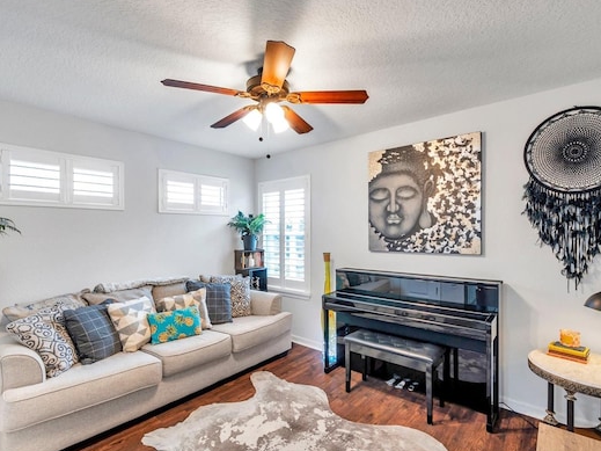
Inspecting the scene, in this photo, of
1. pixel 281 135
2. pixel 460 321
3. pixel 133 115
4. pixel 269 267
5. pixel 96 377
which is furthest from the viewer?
pixel 269 267

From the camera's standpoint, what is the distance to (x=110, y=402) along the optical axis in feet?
7.43

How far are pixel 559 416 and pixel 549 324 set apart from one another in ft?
2.33

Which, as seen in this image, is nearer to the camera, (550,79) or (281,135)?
(550,79)

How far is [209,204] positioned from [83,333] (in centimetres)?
221

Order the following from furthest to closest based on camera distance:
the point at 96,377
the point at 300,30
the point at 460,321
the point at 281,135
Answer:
1. the point at 281,135
2. the point at 460,321
3. the point at 96,377
4. the point at 300,30

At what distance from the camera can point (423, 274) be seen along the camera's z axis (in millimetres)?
3204

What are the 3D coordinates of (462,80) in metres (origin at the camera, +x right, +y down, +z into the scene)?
(1.22, -1.09, 2.40)

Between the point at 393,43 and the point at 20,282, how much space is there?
3.52 meters

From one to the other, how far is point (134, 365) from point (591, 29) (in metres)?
3.66

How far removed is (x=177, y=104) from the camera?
9.18 feet

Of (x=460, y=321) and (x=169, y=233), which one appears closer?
(x=460, y=321)

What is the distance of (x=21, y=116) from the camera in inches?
109

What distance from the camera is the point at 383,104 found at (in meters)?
2.84

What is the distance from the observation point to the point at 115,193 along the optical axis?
3362 mm

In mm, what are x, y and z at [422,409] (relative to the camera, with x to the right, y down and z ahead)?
(1039, 1580, 2679)

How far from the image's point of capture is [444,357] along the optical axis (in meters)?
2.85

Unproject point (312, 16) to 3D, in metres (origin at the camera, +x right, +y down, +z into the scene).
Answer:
(0.06, -1.09, 1.67)

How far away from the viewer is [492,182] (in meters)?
2.83

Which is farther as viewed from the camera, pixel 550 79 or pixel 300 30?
pixel 550 79

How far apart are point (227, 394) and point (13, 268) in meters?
2.19

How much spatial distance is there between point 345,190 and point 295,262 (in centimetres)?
122

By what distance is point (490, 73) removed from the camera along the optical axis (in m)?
2.30
